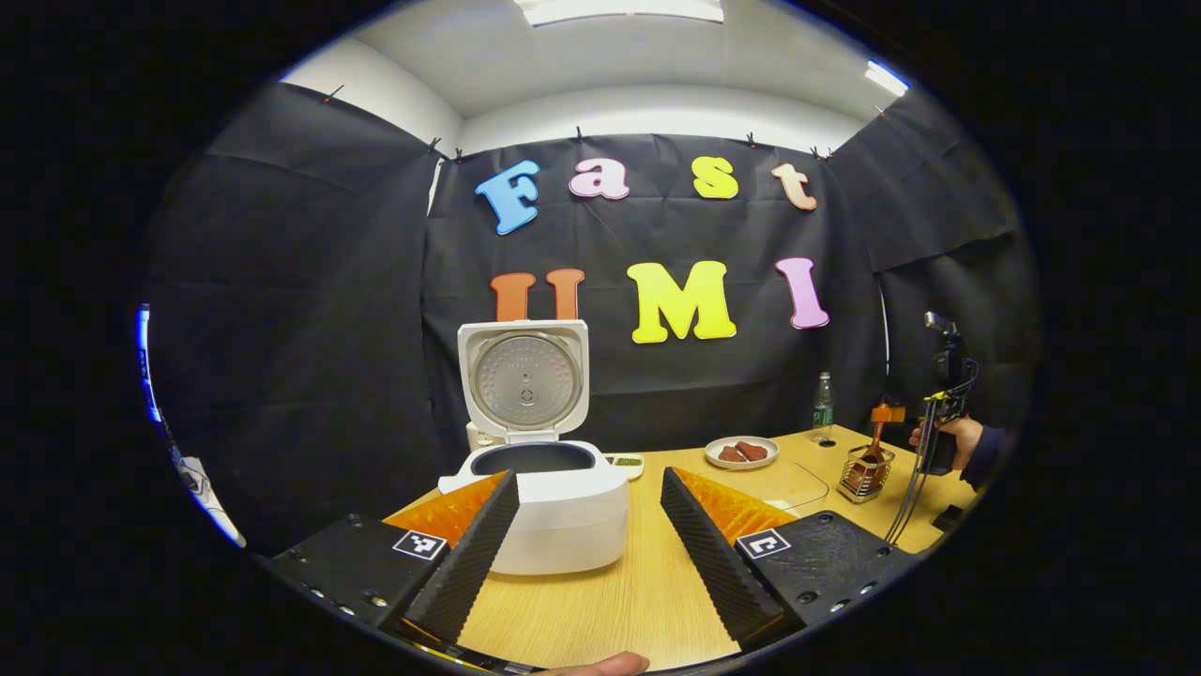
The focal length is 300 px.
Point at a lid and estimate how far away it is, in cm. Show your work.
Location: (523, 358)
Opposite edges: (462, 384), (588, 376)
Apparent size = sqrt((588 - 462)^2 + (384 - 376)^2) = 126 px
Physical size ≈ 22.5 cm
Distance = focal length * physical size / apparent size = 300 * 22.5 / 126 = 53.6 cm
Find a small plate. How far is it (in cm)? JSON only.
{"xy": [719, 444], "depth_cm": 72.3}
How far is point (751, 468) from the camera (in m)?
0.57
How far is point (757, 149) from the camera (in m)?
0.88
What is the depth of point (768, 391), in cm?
82.0
